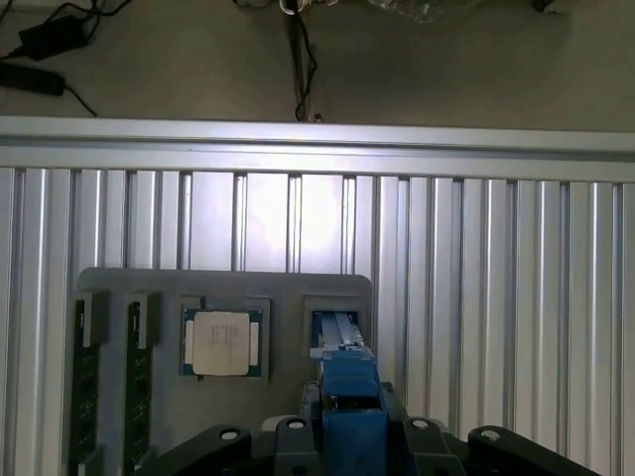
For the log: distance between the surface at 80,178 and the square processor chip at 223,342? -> About 16 centimeters, straight-line.
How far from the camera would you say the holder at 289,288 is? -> The camera is 27 centimeters from the holder at 289,288.
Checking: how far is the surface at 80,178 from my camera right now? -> Roughly 28 centimeters.
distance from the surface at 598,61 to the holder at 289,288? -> About 137 centimeters, straight-line.
